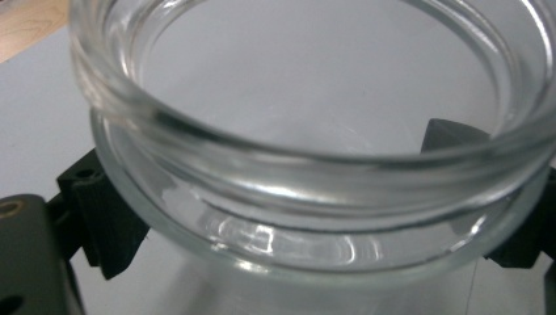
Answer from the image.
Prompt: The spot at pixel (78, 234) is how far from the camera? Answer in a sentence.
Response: Along the camera's viewing axis, the spot at pixel (78, 234) is 6.9 cm out.

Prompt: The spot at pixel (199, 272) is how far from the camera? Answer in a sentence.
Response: Along the camera's viewing axis, the spot at pixel (199, 272) is 11.0 cm out.

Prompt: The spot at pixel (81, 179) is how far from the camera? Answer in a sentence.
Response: Along the camera's viewing axis, the spot at pixel (81, 179) is 6.8 cm out.

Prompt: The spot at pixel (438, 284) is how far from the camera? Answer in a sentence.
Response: Along the camera's viewing axis, the spot at pixel (438, 284) is 11.9 cm out.

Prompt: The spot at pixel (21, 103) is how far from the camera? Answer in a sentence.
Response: Along the camera's viewing axis, the spot at pixel (21, 103) is 17.3 cm out.

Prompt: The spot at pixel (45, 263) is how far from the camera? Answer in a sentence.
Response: Along the camera's viewing axis, the spot at pixel (45, 263) is 5.1 cm out.

